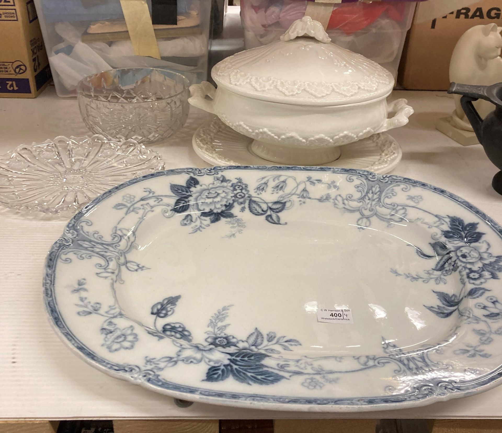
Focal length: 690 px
camera-to-tureen lid distance:
1069 mm
the white ceramic tureen z-depth:
1043 mm
camera depth of the clear pressed glass dish at <134, 103>:
1202 mm
camera range to pixel <410, 363>:
780 mm
measured depth of the jug handle at <469, 105>:
1123 mm
